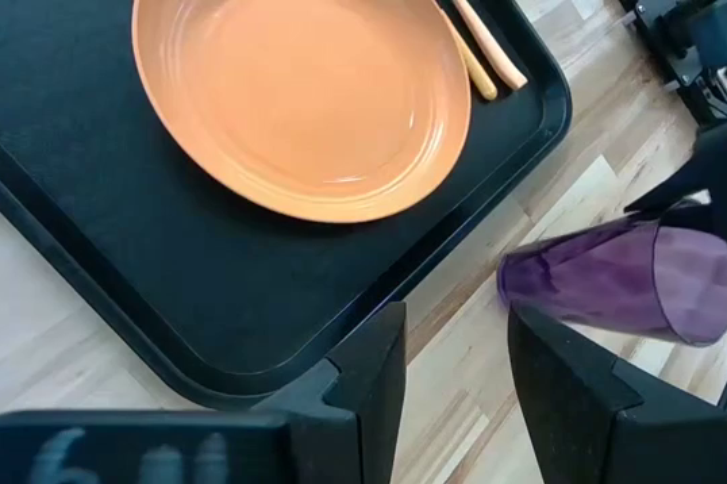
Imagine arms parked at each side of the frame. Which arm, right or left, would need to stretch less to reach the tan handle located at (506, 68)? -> right
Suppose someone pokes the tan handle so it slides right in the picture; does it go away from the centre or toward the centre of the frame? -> away from the centre
